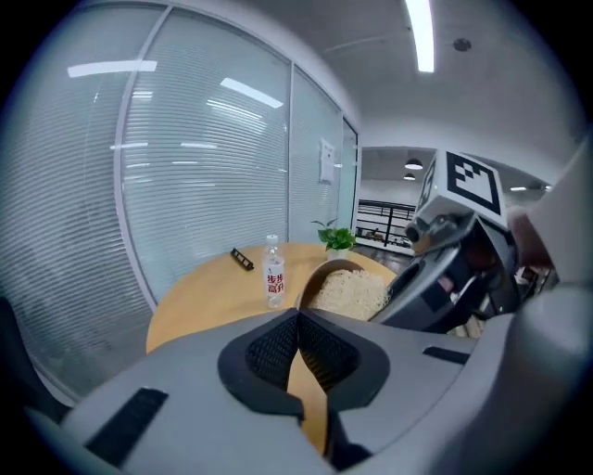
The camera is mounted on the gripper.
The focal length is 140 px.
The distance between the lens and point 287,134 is 101.5 centimeters.
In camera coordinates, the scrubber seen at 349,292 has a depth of 12.5 centimeters.
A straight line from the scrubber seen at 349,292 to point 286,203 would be 111.5 centimeters long.
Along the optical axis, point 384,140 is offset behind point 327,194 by 46.0 centimeters.
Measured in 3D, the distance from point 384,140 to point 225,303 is 343.9 centimeters.
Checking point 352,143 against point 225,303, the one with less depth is point 225,303.
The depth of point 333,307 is 11.9 centimeters.
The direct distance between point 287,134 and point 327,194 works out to 91.0 centimeters.
